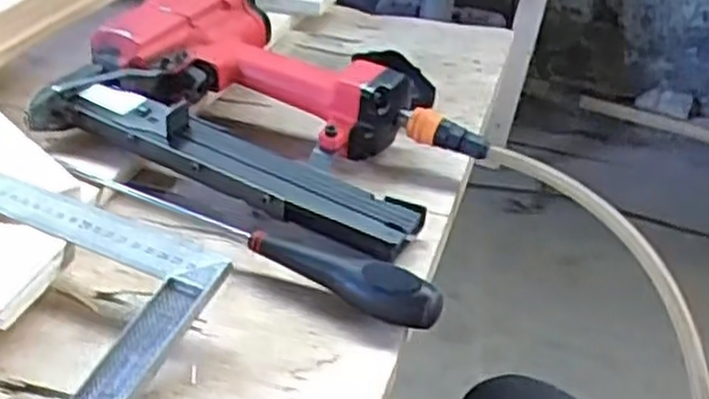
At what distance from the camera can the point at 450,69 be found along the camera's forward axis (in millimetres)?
826

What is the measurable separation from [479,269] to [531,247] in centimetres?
15.6

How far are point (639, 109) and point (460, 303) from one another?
2.738 ft

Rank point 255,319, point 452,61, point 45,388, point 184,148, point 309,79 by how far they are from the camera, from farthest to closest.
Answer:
point 452,61
point 309,79
point 184,148
point 255,319
point 45,388

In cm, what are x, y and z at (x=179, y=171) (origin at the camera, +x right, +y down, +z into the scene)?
(-12.8, -2.1, 58.1)

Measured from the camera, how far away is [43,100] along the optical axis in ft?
1.978

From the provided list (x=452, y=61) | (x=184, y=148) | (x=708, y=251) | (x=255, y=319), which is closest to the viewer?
(x=255, y=319)

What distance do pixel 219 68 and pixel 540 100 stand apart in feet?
5.468

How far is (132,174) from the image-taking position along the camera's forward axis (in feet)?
1.962

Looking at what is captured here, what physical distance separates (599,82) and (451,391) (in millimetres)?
1134

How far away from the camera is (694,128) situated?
202.9cm

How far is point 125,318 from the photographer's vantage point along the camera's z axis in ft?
1.535

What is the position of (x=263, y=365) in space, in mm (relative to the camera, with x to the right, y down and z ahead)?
(-50, 91, 434)

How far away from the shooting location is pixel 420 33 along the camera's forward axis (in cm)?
90.0

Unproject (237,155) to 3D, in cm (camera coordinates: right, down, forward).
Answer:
(-8.4, -3.2, 56.8)

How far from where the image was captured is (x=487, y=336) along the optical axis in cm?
152.7

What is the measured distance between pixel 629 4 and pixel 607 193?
1.564 feet

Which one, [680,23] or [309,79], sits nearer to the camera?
[309,79]

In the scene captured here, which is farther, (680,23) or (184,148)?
(680,23)

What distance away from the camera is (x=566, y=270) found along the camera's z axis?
1712mm

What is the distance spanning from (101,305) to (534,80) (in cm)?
184.9

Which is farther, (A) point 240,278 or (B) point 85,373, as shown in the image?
(A) point 240,278

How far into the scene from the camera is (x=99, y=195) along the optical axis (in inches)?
22.07
